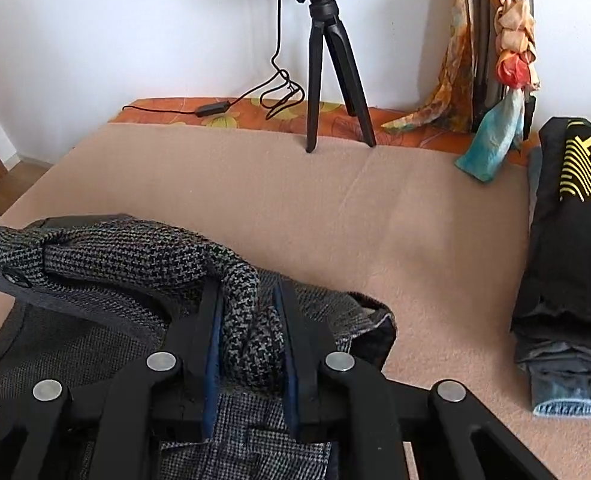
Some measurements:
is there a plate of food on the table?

no, there's no plate of food there.

Point x=291, y=35 from the point at pixel x=242, y=478, distance, in cm? No need to be exact.

approx 52 cm

I want to know how far the scarf-wrapped stand at pixel x=506, y=17 is from the camera. Give it in cm. No need to be exact.

Roughly 24 cm.

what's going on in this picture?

a black two-fingered gripper is holding a dark grey patterned garment over a beige surface, with a black tripod, some colourful fabric and a stack of folded clothes around it.

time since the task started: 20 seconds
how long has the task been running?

it's been running for 20 seconds.

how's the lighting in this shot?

bright and fairly even

which is deeper point x=291, y=35 or the point at pixel x=242, y=478

Point x=291, y=35 is deeper.

